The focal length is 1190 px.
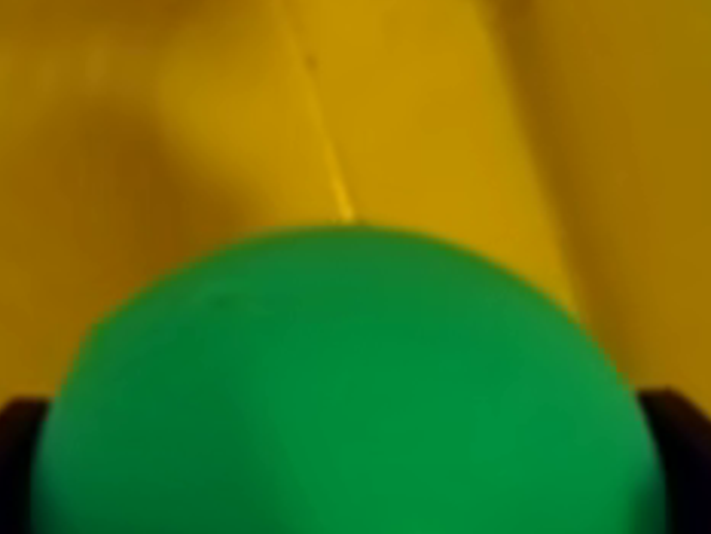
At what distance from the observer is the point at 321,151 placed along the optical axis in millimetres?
306

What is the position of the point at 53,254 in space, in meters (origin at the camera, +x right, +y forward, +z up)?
(-0.074, 0.282, 0.003)

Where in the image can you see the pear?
[352, 483]

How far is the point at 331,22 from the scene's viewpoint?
30.0 centimetres

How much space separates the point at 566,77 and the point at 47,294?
136mm

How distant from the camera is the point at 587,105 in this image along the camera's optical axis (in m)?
0.28

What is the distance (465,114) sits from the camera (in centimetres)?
30.0

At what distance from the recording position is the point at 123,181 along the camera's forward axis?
0.982 feet

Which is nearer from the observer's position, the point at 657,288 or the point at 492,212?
the point at 657,288

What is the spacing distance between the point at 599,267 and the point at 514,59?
56mm

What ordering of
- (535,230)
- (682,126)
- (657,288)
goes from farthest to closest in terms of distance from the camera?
(535,230), (657,288), (682,126)

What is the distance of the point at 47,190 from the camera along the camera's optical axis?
0.28 meters

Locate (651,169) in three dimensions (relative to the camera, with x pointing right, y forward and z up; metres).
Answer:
(0.064, 0.251, 0.021)

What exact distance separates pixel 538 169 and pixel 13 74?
13.1cm

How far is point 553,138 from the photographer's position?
0.954ft

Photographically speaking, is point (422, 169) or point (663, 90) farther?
point (422, 169)

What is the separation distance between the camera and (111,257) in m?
0.30
